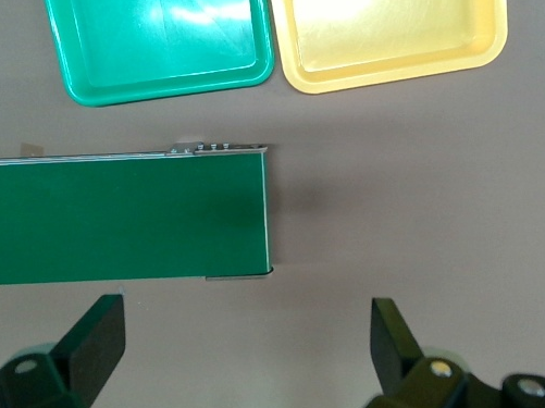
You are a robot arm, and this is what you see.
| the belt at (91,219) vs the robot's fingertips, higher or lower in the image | Higher. |
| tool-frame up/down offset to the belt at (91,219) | Down: 52 millimeters. |
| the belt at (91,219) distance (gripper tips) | 383 millimeters. |
